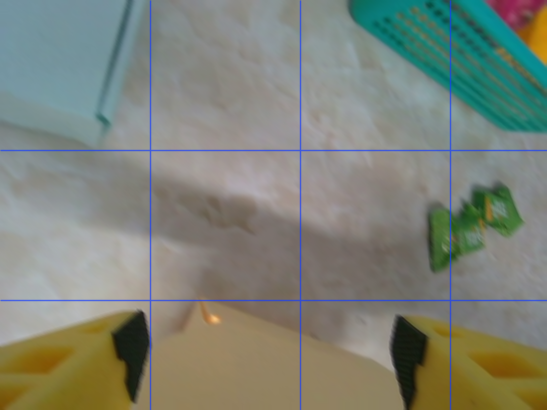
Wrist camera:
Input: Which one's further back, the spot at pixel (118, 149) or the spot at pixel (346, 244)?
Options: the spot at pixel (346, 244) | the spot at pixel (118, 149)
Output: the spot at pixel (346, 244)
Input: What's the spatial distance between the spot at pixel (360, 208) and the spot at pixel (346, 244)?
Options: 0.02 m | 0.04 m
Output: 0.04 m
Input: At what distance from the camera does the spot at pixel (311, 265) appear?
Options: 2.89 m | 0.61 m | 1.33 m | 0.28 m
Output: 0.28 m
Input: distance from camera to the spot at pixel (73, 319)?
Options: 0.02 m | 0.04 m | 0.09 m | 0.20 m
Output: 0.20 m
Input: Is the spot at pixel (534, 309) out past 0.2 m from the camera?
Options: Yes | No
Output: Yes
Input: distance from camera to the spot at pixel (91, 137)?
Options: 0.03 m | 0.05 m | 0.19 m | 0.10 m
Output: 0.19 m
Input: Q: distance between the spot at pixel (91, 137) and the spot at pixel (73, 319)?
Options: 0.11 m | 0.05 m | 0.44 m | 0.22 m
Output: 0.11 m
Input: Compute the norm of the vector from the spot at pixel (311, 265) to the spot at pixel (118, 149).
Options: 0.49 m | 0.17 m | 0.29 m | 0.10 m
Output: 0.17 m
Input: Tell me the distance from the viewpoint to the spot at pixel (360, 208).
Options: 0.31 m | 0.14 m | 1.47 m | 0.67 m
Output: 0.31 m
